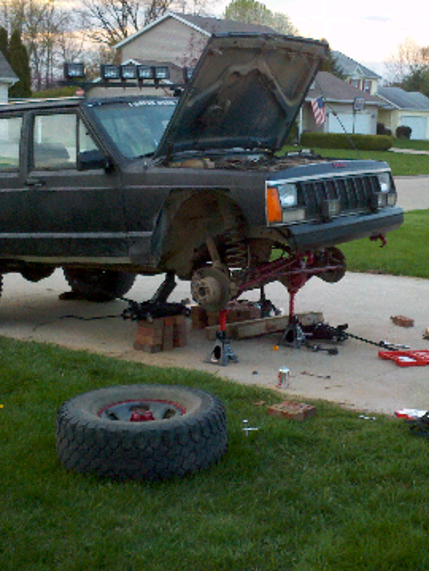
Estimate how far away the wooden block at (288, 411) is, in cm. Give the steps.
Endpoints: (268, 406), (314, 415)
Real span: about 29.0 cm
Span in the image = sqrt((314 - 268)^2 + (415 - 406)^2) = 47 px
Focal length: about 930 px
Distance = focal length * real span / span in the image = 930 * 29.0 / 47 = 573.8 cm
